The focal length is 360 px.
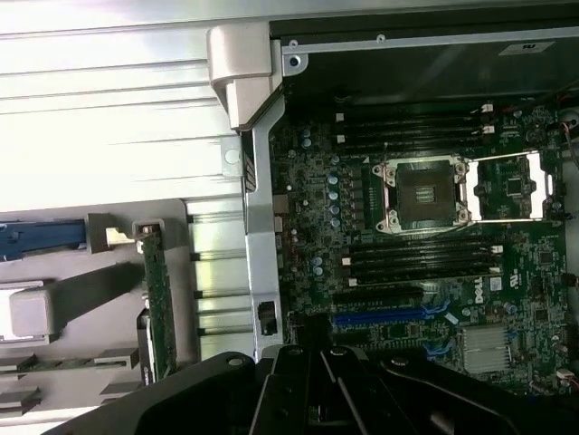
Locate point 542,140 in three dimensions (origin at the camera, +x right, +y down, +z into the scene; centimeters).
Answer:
(25.3, -8.1, 35.1)

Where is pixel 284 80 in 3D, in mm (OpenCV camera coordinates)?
(-2, -83, 209)

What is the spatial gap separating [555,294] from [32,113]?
0.568m

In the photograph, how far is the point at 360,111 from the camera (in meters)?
0.346

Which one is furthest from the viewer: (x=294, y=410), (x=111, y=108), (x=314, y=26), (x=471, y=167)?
(x=111, y=108)

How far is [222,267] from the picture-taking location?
37.0 cm

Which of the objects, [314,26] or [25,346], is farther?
[25,346]

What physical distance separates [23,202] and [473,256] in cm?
46.3

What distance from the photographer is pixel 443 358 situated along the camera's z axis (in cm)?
35.9

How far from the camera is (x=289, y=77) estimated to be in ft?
0.676

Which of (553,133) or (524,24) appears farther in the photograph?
(553,133)

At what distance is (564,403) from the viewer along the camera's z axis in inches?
14.09

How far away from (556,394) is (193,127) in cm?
46.3

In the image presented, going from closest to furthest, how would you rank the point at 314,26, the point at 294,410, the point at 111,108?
the point at 294,410 < the point at 314,26 < the point at 111,108

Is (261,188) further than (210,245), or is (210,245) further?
(210,245)

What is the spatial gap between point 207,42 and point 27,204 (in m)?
0.291

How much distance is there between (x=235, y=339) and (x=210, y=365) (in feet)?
0.942

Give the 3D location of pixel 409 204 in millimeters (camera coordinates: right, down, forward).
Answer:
(119, -17, 351)

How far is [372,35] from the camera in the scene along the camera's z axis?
7.89 inches

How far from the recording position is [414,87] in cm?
31.3

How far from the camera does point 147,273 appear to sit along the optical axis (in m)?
0.286

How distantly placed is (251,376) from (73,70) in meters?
0.392

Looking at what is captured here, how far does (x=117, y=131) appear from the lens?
1.198ft
